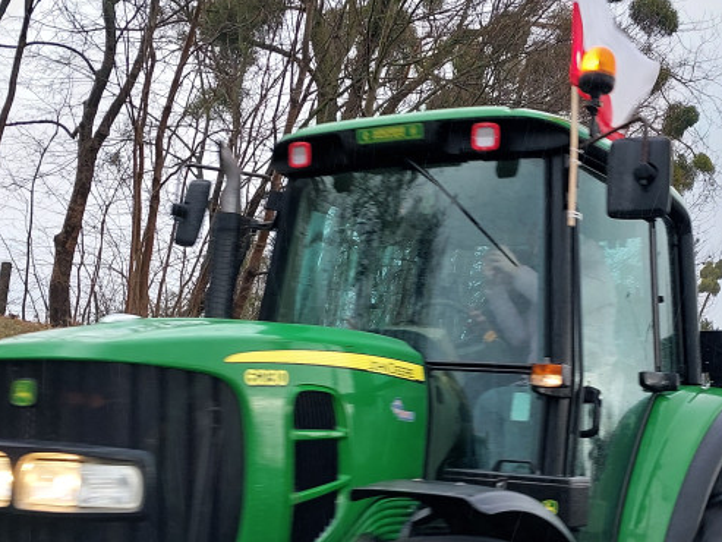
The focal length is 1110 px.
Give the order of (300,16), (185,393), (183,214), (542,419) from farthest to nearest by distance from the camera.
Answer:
1. (300,16)
2. (183,214)
3. (542,419)
4. (185,393)

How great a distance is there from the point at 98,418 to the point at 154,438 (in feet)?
0.52

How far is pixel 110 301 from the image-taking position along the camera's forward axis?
18853mm

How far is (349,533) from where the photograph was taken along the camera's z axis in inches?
126

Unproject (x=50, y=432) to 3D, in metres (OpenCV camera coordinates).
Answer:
(-0.82, 0.43, 3.01)

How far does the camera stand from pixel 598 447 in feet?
12.6

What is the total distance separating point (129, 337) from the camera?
305 centimetres

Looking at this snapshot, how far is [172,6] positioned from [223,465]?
1393cm

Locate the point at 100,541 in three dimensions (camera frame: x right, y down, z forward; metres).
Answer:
(-0.66, 0.69, 2.84)

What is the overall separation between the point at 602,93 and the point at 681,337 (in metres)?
1.39

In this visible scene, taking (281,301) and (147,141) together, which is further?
(147,141)

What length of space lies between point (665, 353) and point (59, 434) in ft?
8.36

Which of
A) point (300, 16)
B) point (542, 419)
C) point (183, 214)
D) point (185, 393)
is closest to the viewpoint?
point (185, 393)

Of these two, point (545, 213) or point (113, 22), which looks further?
point (113, 22)

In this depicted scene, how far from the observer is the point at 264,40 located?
49.8 ft

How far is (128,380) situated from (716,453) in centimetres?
223

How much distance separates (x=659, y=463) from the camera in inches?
155

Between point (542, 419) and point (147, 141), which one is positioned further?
point (147, 141)

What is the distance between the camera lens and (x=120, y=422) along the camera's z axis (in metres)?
2.95

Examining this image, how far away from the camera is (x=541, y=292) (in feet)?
12.0

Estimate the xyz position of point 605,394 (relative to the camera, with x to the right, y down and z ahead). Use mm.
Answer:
(883, 445, 3934)

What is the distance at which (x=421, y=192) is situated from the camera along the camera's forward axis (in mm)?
3911

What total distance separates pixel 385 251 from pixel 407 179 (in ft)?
0.88
